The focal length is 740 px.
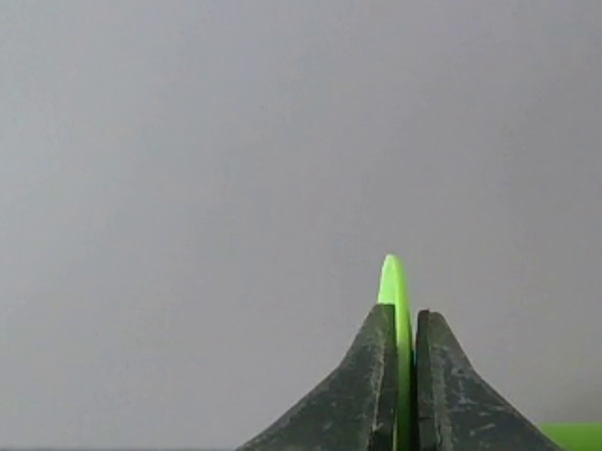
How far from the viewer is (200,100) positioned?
2.112 ft

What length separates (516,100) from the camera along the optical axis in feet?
2.290

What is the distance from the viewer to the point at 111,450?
0.640 metres

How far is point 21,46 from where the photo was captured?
2.019 ft

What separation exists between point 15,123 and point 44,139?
2.4 centimetres

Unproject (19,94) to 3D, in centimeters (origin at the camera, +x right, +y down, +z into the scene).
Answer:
(-21.7, -10.2, 61.7)

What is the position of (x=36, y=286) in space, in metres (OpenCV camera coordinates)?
(-0.208, 0.049, 0.627)

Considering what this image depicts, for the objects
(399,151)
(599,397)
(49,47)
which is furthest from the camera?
(599,397)

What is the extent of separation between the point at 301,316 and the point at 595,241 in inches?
12.23

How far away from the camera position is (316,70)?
2.168 ft

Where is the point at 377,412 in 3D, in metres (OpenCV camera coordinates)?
(0.010, 0.024, 0.093)

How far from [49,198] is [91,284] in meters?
0.076

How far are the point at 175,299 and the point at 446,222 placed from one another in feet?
0.836

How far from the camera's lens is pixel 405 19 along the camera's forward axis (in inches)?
26.48

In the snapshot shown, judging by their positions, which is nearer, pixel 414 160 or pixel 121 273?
pixel 121 273

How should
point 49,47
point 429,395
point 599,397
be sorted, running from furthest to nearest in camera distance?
point 599,397
point 49,47
point 429,395

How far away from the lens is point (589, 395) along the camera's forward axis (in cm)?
73.0

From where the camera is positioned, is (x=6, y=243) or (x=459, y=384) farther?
(x=6, y=243)

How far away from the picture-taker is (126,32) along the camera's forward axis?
63.0cm

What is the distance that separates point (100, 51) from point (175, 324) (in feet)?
0.760

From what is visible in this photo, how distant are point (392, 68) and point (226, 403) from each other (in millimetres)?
334

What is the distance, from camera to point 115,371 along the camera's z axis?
640 millimetres

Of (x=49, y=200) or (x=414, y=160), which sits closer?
(x=49, y=200)
